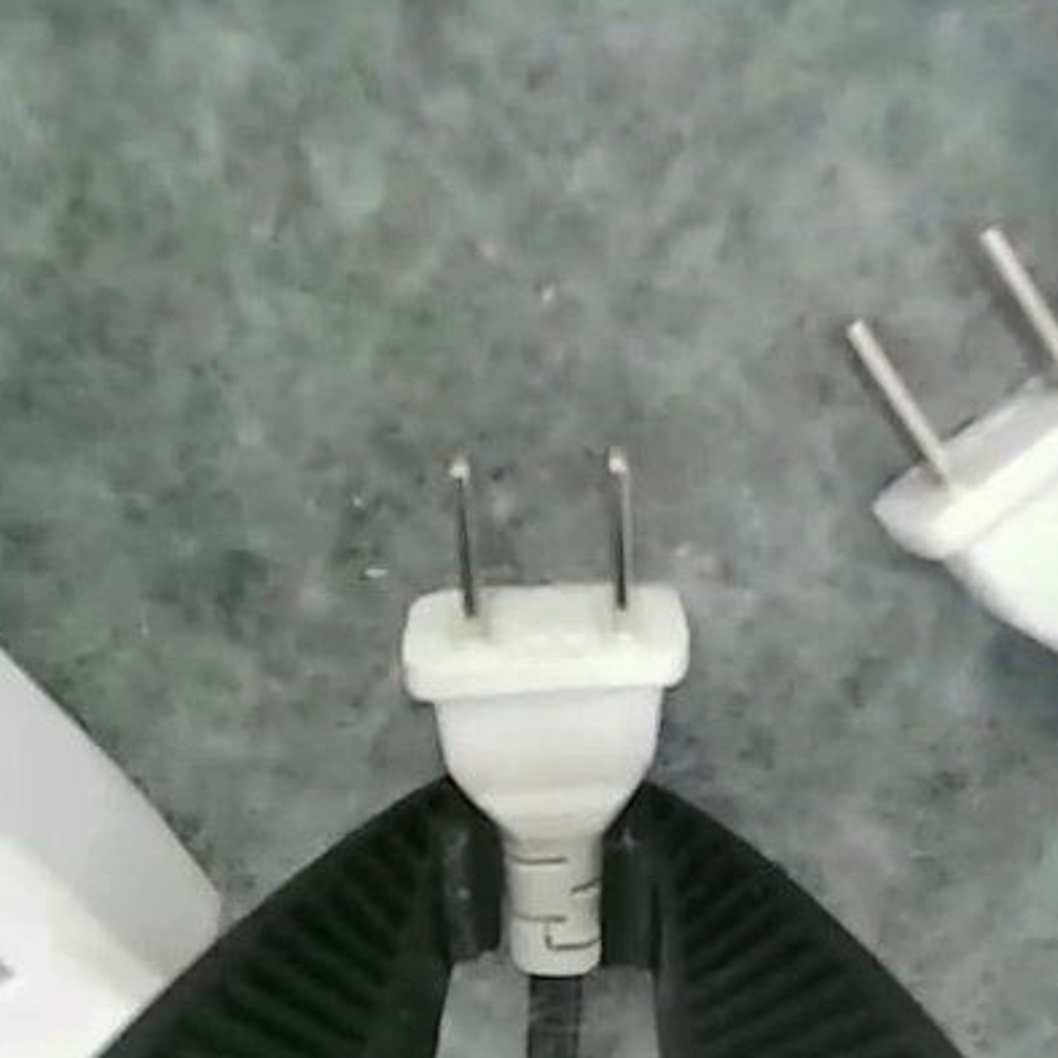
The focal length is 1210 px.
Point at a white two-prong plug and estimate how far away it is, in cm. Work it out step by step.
Position in the image: (541, 678)
Endpoints: (403, 662), (655, 736)
Span in the image = sqrt((655 - 403)**2 + (736 - 662)**2) = 263 px
Physical span ~ 2.4 cm
Distance from the camera = focal length * physical span / span in the image = 1210 * 2.4 / 263 = 11.0 cm
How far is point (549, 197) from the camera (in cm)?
9.9
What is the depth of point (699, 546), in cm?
11.0
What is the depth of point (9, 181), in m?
0.10
